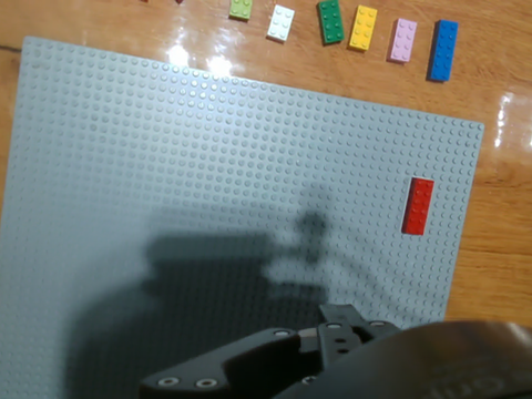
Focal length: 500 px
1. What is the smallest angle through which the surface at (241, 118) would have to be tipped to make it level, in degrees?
1
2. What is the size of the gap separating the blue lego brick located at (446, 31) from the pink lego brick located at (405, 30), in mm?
18
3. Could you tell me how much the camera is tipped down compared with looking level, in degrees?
79
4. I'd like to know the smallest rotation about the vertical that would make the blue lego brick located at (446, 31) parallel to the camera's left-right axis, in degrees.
84
